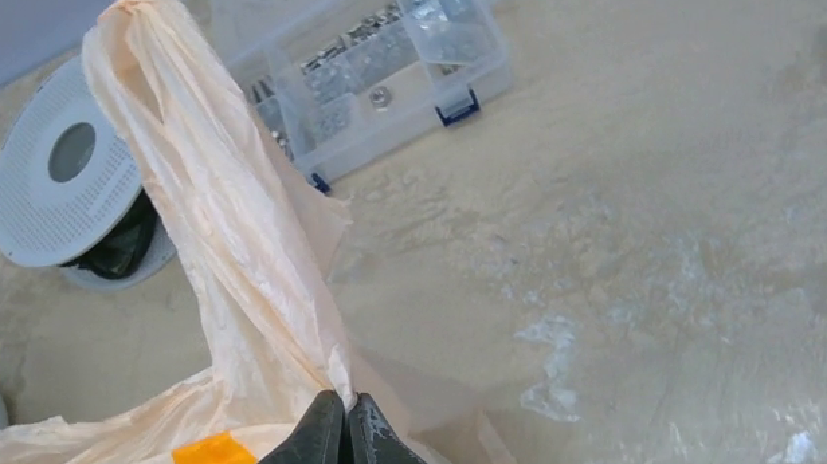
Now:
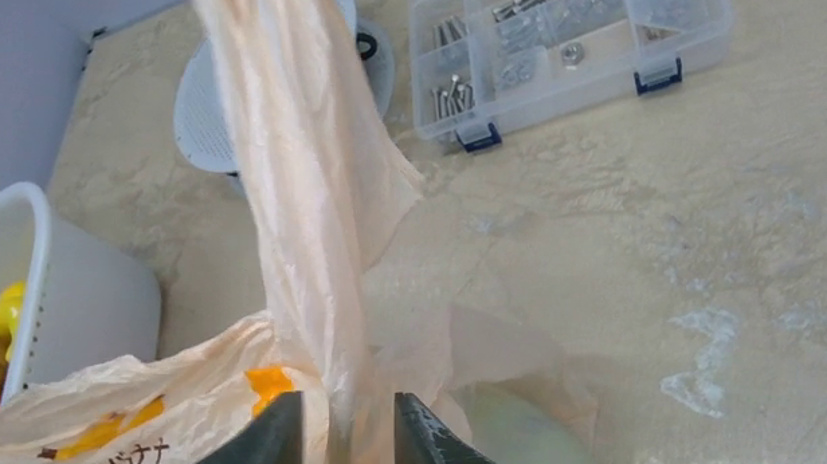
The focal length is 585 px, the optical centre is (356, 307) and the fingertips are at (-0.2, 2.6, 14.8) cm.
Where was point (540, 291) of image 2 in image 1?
[392, 330]
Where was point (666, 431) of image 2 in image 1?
[533, 444]
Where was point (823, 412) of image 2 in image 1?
[662, 395]
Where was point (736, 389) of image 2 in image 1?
[586, 390]
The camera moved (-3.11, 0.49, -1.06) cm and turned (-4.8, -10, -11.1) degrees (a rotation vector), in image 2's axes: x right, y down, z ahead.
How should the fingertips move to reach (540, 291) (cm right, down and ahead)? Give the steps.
Match in image 1: (392, 330)
Lens distortion: small
Without the rotation = (392, 330) rotated by (4.8, 10, 11.1) degrees = (496, 298)
Parallax in x = 496 - 540 = -44 px
Pixels from centre = 496 - 356 = 140 px
Depth = (focal length × move right - pixels from centre × move ahead) / parallax = (585 × (-3.11) - 140 × (-1.06)) / (-44) = (-1819.35 - (-148.4)) / (-44) = -1670.95 / (-44) = 38.0 cm
Right of the camera = (x - centre x) × depth / focal length = (540 - 356) × 38.0 / 585 = 12.0 cm
Down from the camera = (y - centre y) × depth / focal length = (291 - 307) × 38.0 / 585 = -1.0 cm
Offset = (right, down, depth) - fingertips = (12.0, -1.0, 38.0) - (-0.2, 2.6, 14.8) = (12.2, -3.6, 23.2) cm
Is that point where the fingertips would close? no
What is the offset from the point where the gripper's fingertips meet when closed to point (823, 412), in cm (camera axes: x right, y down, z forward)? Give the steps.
Match in image 1: (662, 395)
Lens distortion: too large to triangulate
Depth by eye ≈ 28.1 cm
Right of the camera ≈ 22.8 cm
Down from the camera ≈ 5.1 cm
Offset = (right, down, depth) - fingertips = (22.8, 5.1, 28.1) - (-0.2, 2.6, 14.8) = (23.0, 2.5, 13.3) cm
Is that point where the fingertips would close? no
